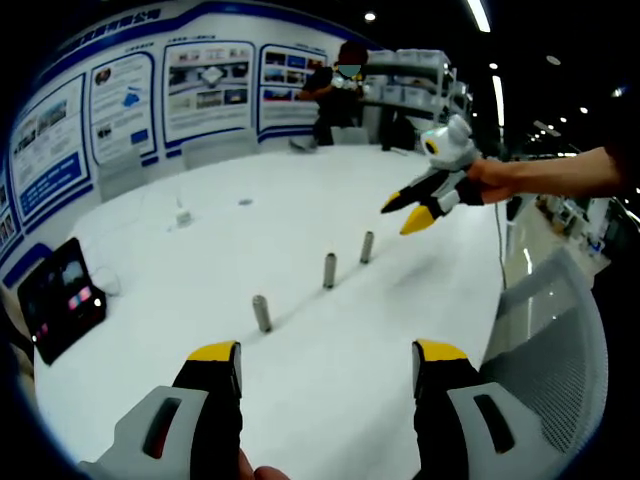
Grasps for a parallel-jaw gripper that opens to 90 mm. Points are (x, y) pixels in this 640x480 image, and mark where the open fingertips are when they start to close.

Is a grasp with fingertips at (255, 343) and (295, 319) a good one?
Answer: No

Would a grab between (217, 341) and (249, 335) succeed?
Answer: No

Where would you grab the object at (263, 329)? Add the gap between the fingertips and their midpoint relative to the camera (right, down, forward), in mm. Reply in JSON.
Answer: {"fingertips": [[247, 320], [278, 313]], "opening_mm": 37, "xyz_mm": [-67, 80, 221]}

